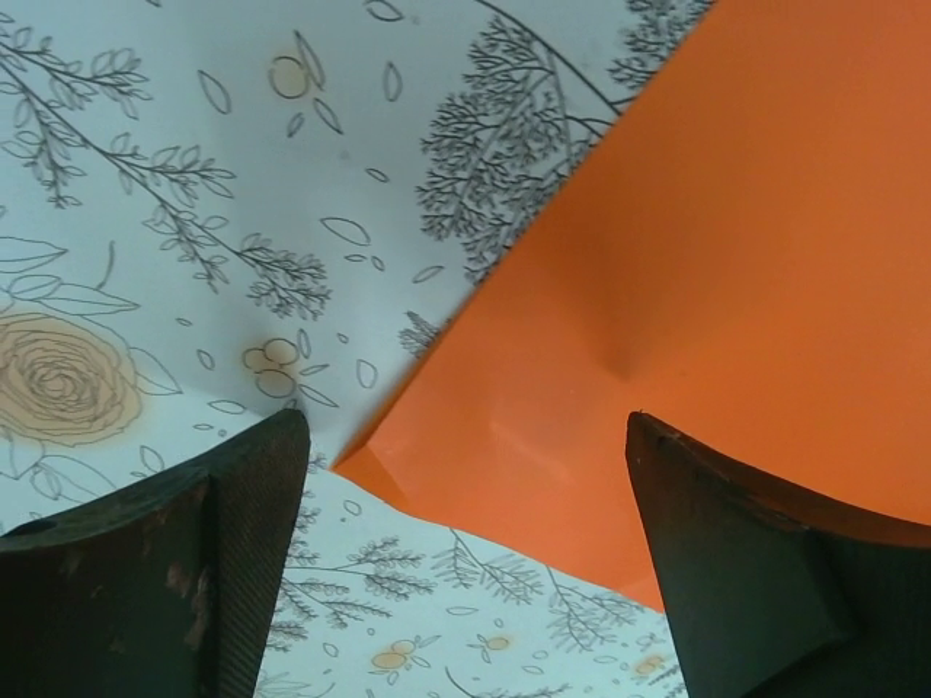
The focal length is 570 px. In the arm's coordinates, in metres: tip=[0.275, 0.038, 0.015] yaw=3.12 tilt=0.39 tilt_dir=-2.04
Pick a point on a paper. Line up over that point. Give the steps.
Paper: at (698, 247)
Where the gripper would land: (459, 403)
Error right in the picture ≈ 0.060 m
Error up in the picture ≈ 0.041 m
Picture right, in the arm's axes = (cos(yaw), sin(yaw)) = (cos(3.12), sin(3.12)) = (-1.000, 0.022)
Picture up, in the arm's axes = (-sin(yaw), cos(yaw)) = (-0.022, -1.000)
Move = error right * picture right + error up * picture up = 0.060 * (-1.000, 0.022) + 0.041 * (-0.022, -1.000) = (-0.061, -0.040) m
Target = tip + move = (0.275, 0.038) + (-0.061, -0.040) = (0.214, -0.002) m
Length of the move = sqrt((-0.061)^2 + (-0.040)^2) = 0.073 m
Lined up to begin with (within 0.02 m)? 0.073 >= 0.02, so no
